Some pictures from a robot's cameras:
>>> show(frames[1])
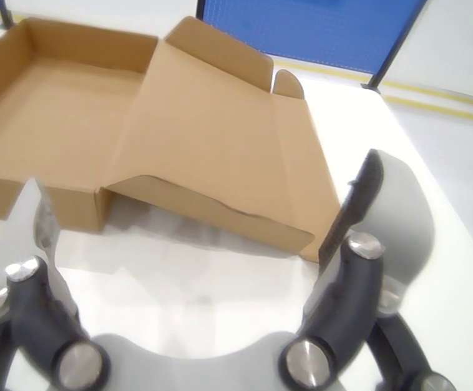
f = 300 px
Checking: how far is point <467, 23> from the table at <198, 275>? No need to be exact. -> roughly 296 centimeters
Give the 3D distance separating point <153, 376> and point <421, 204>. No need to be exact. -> roughly 8 centimeters
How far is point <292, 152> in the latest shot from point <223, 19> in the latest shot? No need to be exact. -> roughly 206 centimeters
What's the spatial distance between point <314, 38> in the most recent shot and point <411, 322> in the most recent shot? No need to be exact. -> roughly 236 centimeters
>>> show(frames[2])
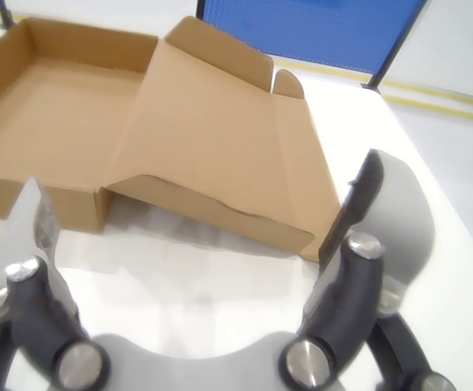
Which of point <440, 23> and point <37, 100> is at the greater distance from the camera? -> point <440, 23>
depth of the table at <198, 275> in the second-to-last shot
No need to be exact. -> roughly 29 centimeters
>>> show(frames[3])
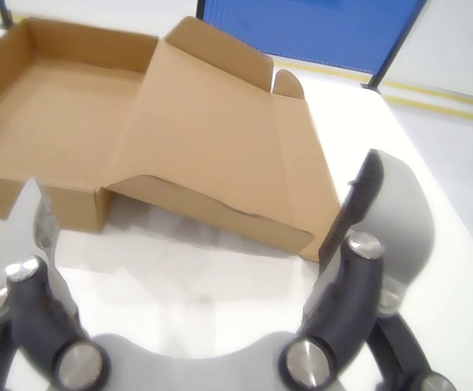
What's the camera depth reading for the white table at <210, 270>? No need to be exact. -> roughly 29 centimeters
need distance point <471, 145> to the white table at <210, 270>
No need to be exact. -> roughly 280 centimeters
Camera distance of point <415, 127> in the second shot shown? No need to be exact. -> roughly 235 centimeters
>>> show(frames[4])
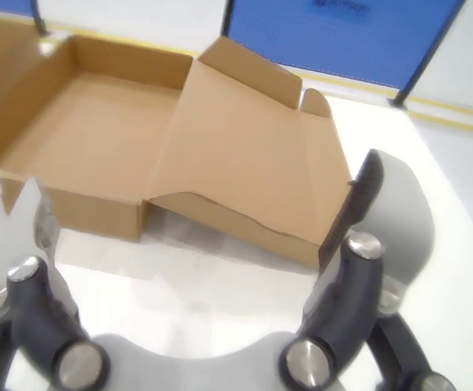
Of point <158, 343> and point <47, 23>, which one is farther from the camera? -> point <47, 23>
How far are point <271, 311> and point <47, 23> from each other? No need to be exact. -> roughly 273 centimeters
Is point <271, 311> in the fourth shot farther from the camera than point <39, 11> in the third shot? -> no
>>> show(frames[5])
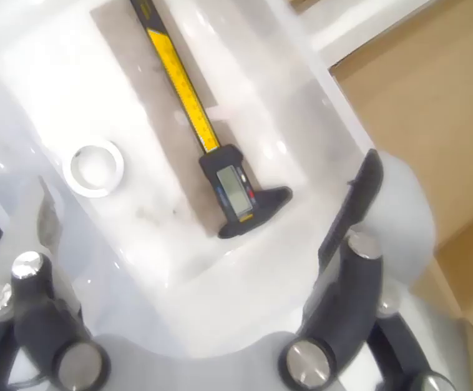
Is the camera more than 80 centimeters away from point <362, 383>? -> no
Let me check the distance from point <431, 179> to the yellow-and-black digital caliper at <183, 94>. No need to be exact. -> roughly 24 centimeters
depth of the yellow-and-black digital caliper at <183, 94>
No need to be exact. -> roughly 23 centimeters
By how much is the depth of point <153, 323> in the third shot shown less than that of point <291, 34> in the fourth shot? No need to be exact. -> 189 centimeters
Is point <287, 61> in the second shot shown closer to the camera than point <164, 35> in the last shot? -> no
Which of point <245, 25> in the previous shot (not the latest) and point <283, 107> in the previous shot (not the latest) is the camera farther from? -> point <245, 25> in the previous shot (not the latest)
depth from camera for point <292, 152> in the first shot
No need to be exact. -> roughly 42 centimeters
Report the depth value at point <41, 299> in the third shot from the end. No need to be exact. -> roughly 7 centimeters
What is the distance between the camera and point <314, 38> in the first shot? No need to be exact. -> roughly 223 centimeters
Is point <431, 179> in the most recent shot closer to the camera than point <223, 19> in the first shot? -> yes
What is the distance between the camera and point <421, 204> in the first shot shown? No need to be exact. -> roughly 8 centimeters
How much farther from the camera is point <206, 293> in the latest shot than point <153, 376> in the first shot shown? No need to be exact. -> 21 centimeters
